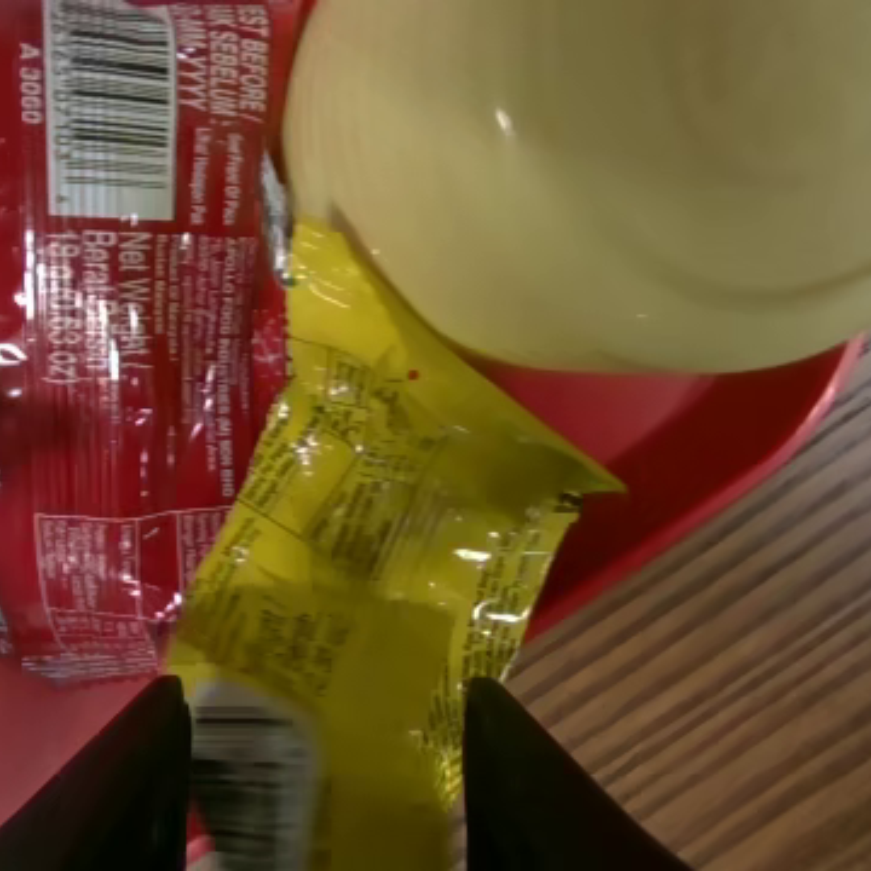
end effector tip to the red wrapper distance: 85 millimetres
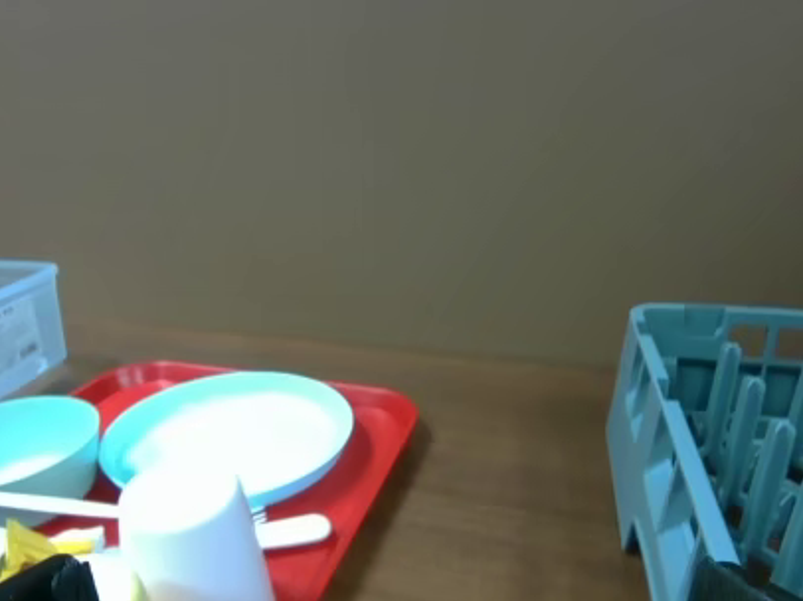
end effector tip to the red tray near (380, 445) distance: 399 millimetres
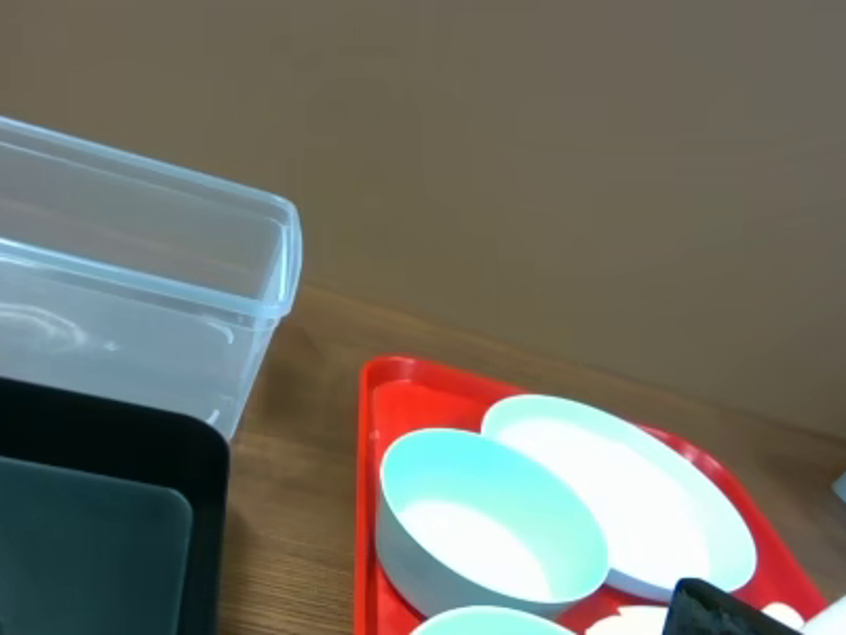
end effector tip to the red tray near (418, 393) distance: 417 millimetres
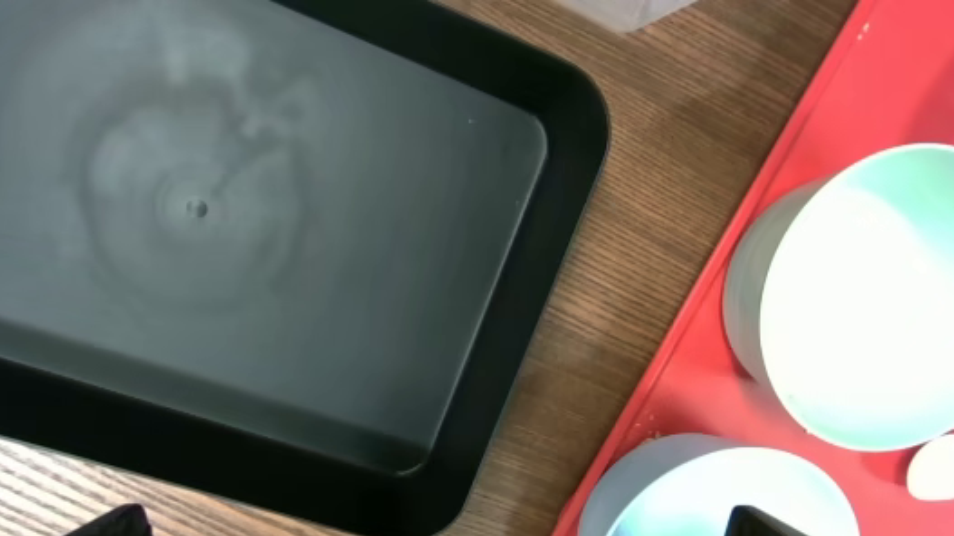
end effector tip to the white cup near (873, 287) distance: 267 millimetres
